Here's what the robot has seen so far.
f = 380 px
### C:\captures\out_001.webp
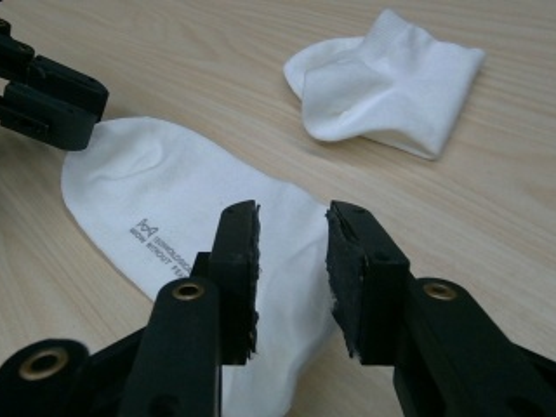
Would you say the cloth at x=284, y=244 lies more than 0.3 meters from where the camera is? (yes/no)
no
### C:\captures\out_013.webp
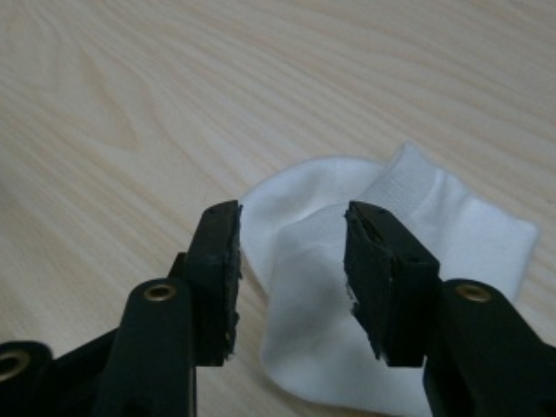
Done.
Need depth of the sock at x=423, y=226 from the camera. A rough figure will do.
0.13 meters
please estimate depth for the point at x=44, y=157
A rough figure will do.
0.16 meters
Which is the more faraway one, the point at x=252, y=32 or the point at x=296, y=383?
the point at x=252, y=32
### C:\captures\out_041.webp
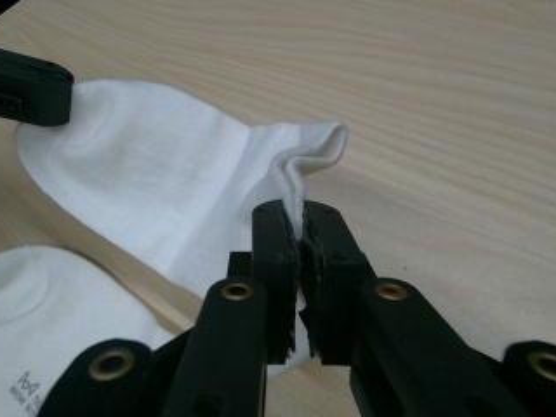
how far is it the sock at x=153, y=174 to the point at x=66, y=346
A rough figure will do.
0.09 meters
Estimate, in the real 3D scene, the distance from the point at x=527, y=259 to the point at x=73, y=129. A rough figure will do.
0.21 meters
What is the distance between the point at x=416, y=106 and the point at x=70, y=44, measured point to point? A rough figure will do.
0.29 meters
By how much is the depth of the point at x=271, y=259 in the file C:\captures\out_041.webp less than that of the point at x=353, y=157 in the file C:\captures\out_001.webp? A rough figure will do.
0.12 meters
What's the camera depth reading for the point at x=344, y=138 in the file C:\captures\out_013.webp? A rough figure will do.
0.17 meters
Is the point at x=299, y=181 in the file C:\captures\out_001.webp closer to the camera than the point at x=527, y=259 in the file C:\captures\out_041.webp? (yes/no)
no
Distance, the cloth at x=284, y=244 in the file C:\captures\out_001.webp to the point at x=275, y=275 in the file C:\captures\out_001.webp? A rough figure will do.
0.02 meters
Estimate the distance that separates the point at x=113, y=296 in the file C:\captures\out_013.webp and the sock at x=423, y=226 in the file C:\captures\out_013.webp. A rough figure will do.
0.12 meters
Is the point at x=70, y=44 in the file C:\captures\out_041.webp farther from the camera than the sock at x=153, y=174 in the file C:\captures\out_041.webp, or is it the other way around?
the point at x=70, y=44 in the file C:\captures\out_041.webp
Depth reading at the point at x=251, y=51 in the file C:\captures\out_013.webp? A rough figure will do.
0.19 meters
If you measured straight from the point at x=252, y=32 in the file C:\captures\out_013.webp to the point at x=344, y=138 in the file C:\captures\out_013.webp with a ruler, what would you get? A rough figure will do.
0.08 meters
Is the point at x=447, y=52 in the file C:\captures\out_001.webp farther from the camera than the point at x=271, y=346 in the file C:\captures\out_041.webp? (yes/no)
yes
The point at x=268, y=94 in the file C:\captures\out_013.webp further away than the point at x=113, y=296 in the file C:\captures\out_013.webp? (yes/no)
yes
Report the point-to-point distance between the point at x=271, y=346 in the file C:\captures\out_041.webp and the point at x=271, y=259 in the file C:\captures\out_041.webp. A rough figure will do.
0.02 meters
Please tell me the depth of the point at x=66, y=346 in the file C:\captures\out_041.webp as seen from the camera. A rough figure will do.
0.17 meters
